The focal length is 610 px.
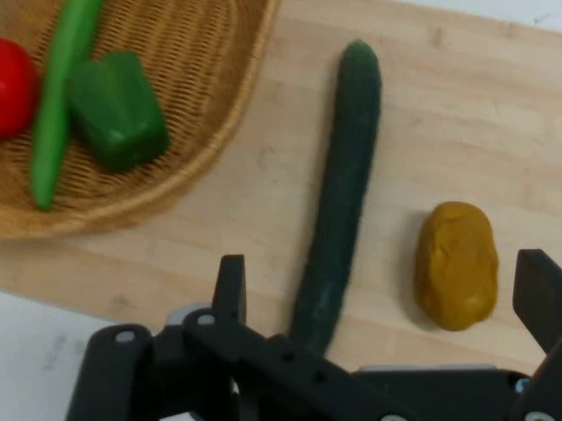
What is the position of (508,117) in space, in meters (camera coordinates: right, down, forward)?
(0.194, -0.079, 0.526)

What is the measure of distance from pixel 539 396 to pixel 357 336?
13.80 inches

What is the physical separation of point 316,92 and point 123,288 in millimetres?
233

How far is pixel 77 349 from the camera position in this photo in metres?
0.443

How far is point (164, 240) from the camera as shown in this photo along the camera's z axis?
18.80 inches

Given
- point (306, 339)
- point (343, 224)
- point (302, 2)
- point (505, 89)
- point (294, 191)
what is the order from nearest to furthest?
point (306, 339) < point (343, 224) < point (294, 191) < point (505, 89) < point (302, 2)

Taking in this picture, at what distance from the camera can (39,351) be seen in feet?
1.452

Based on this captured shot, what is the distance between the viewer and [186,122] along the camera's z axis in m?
0.517

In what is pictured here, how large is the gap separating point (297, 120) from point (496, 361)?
0.245 m

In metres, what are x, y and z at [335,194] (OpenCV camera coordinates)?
(0.041, -0.012, 0.458)

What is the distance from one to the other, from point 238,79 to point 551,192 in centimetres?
27.3

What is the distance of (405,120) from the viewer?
0.524 meters

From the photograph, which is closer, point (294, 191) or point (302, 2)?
point (294, 191)

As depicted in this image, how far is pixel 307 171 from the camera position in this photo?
50.3 centimetres

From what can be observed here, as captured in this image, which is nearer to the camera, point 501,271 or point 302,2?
point 501,271

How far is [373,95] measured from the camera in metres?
0.495

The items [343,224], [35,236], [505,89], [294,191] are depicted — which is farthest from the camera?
[505,89]

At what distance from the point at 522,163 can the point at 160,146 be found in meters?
0.294

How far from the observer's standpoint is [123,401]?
0.109 m

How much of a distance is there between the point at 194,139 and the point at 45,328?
0.610ft

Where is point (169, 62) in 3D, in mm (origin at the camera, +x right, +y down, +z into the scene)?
(-99, -133, 545)

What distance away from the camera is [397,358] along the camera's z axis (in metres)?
0.440

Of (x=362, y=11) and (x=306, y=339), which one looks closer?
(x=306, y=339)
